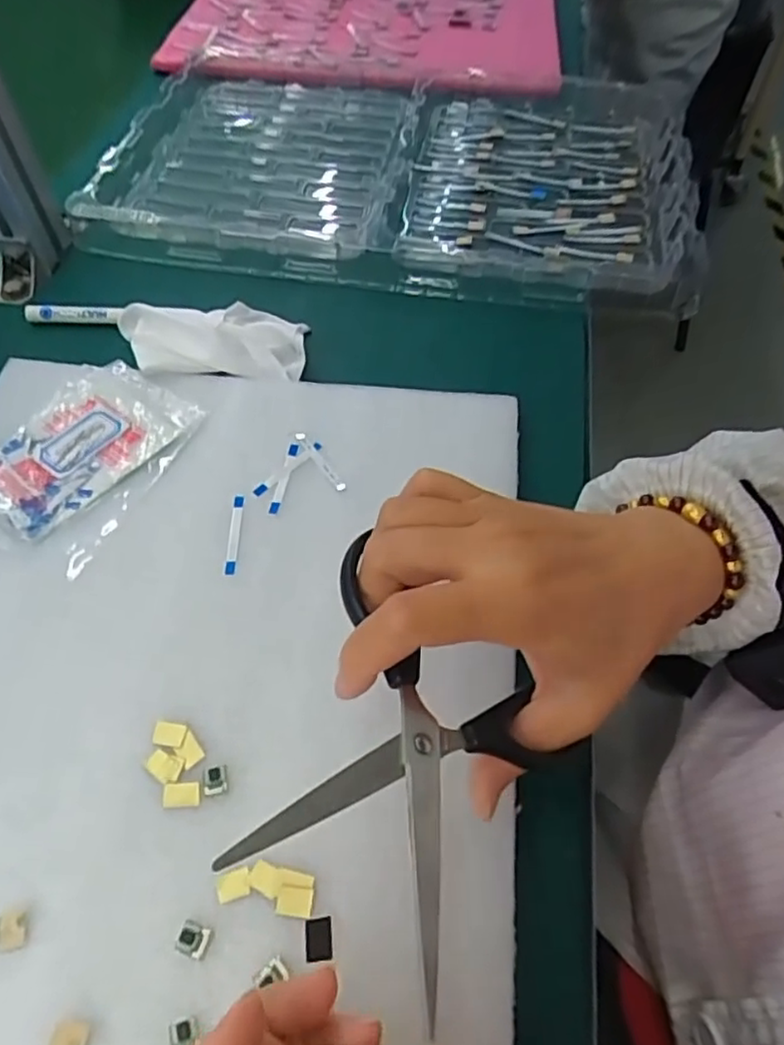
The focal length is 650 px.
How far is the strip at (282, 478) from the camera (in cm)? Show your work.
Edge pixels: (297, 441), (270, 515)
True size ≈ 4.5 cm
Apparent size = √((297 - 270)² + (515 - 441)²) = 79 px
Depth = focal length · true size / apparent size = 650 · 4.5 / 79 = 37.0 cm
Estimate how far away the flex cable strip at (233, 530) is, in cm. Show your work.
Edge pixels: (239, 495), (229, 576)
True size ≈ 4.5 cm
Apparent size = √((239 - 229)² + (576 - 495)²) = 82 px
Depth = focal length · true size / apparent size = 650 · 4.5 / 82 = 35.7 cm
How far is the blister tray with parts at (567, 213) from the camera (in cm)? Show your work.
Edge pixels: (394, 241), (705, 241)
True size ≈ 26.4 cm
Apparent size = 705 - 394 = 311 px
Depth = focal length · true size / apparent size = 650 · 26.4 / 311 = 55.2 cm
